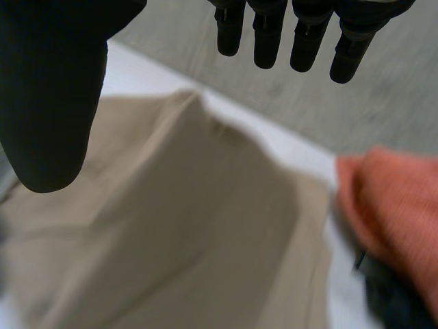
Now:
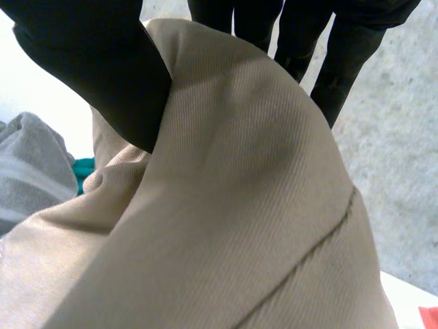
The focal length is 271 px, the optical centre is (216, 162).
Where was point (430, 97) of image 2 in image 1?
out of view
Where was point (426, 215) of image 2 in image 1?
[369, 88]
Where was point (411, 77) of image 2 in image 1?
out of view
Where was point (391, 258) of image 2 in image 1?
[327, 134]
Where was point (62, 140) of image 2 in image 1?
out of view
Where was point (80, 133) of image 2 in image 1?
out of view
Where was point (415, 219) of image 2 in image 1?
[357, 92]
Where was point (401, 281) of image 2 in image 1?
[331, 156]
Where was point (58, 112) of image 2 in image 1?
out of view
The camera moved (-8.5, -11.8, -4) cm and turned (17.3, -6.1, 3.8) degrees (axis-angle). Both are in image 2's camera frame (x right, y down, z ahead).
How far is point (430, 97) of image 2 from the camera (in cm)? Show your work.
Match in image 1: out of view, so can't triangulate
Estimated depth ≈ 50.6 cm
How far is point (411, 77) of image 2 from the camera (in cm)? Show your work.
Match in image 1: out of view, so can't triangulate
Estimated depth ≈ 51.5 cm
